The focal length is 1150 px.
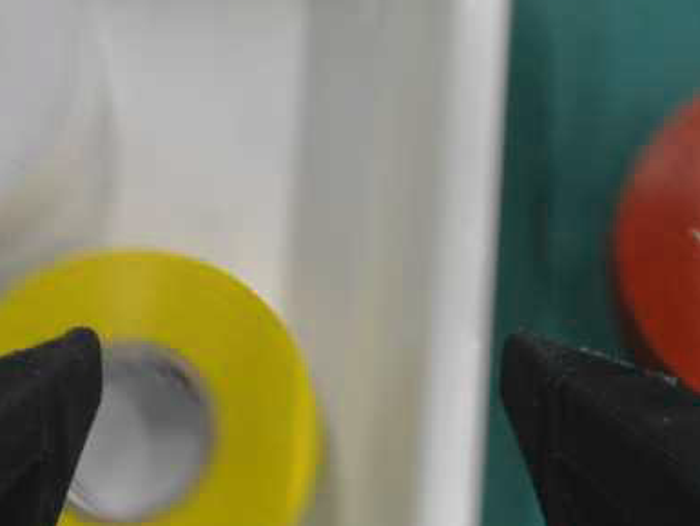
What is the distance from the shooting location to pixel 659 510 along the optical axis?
11.0 cm

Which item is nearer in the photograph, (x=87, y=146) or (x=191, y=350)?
(x=191, y=350)

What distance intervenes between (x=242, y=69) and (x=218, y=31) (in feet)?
0.04

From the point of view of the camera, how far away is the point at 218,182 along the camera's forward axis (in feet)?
0.82

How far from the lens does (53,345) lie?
5.90 inches

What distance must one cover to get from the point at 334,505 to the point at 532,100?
0.315 ft

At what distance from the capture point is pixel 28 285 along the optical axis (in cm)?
22.2

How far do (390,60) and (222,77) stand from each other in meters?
0.04

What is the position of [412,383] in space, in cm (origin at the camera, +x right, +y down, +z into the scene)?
(1.1, 2.1, 20.6)

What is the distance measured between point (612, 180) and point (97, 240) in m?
0.11

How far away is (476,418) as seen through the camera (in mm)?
198

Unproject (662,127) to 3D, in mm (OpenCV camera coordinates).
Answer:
(66, -28, 250)

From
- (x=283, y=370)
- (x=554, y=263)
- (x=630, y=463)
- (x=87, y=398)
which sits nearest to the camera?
(x=630, y=463)

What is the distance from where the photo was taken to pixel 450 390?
0.20 meters

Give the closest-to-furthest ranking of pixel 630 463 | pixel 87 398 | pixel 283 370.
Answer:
pixel 630 463 < pixel 87 398 < pixel 283 370

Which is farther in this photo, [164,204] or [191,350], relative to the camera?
[164,204]

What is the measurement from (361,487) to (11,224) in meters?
0.09

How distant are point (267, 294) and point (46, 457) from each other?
105 mm

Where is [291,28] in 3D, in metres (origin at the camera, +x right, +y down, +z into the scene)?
(-0.013, -0.052, 0.258)

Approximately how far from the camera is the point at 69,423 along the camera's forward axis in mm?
151

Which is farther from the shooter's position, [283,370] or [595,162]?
[595,162]

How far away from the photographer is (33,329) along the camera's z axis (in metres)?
0.22

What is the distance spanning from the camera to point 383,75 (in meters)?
0.25
